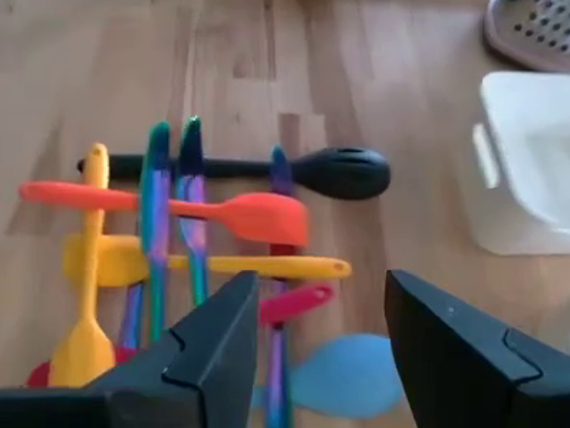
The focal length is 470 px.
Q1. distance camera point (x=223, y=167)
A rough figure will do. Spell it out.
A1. thirty-nine centimetres

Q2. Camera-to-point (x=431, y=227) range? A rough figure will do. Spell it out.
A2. forty centimetres

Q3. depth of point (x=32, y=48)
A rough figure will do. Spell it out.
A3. forty-four centimetres

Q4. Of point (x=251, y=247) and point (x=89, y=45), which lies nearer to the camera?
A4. point (x=251, y=247)

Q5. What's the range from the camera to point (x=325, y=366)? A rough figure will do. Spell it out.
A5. thirty-three centimetres

